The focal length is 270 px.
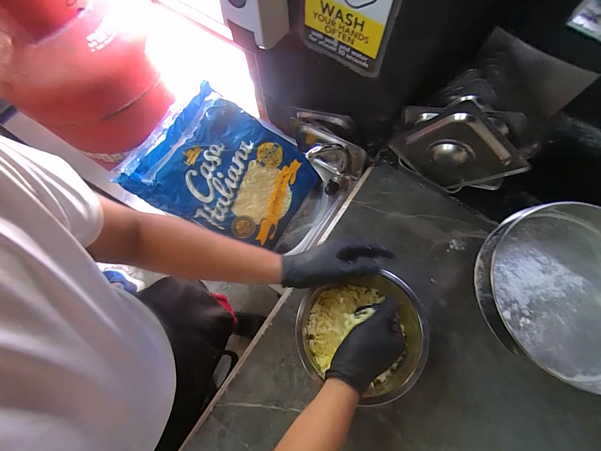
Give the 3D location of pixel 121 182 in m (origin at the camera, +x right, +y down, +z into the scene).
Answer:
(-0.408, -0.099, 0.625)

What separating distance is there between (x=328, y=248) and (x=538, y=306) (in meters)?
0.322

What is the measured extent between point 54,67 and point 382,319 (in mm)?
711

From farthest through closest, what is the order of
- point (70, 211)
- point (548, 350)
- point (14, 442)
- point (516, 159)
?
point (516, 159) → point (548, 350) → point (70, 211) → point (14, 442)

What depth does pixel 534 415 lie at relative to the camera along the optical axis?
47.0 cm

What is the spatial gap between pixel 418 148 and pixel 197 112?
18.83 inches

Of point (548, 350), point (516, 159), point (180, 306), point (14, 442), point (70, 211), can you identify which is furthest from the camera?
point (180, 306)

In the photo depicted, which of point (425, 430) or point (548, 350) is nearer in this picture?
point (548, 350)

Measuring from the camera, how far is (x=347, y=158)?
58.5 centimetres

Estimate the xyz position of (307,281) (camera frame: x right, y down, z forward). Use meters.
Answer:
(0.010, 0.080, 0.391)

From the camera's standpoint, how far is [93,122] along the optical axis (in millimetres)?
584

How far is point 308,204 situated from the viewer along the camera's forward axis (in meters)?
0.754

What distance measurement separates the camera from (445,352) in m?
0.509

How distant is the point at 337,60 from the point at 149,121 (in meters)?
0.449

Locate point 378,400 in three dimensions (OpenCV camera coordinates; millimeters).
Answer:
(110, 248, 388)

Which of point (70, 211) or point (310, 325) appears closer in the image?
point (70, 211)

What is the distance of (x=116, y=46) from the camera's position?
1.684 feet

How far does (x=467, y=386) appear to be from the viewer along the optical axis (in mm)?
494

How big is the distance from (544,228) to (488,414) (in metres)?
0.336

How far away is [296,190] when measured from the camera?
70.1cm

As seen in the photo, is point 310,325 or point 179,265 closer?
point 179,265

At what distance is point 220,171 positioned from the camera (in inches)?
24.42

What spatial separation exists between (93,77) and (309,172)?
1.578 ft
